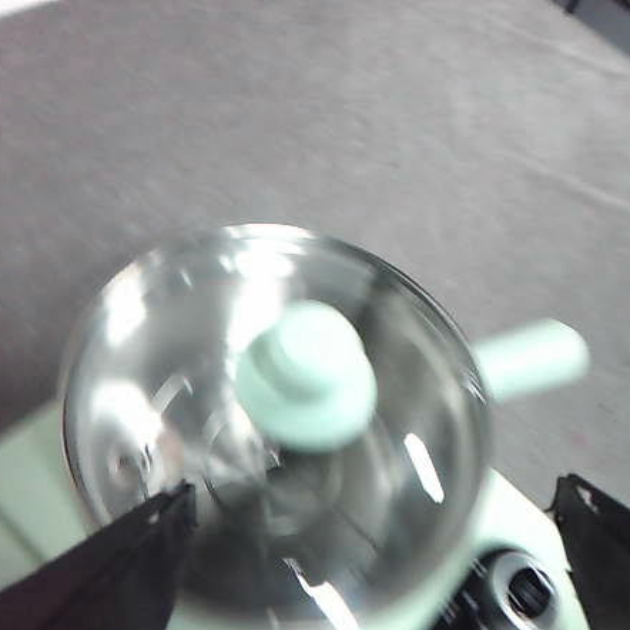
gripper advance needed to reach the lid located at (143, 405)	107 mm
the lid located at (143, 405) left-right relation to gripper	Left
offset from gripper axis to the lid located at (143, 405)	86 mm to the left and 33 mm down
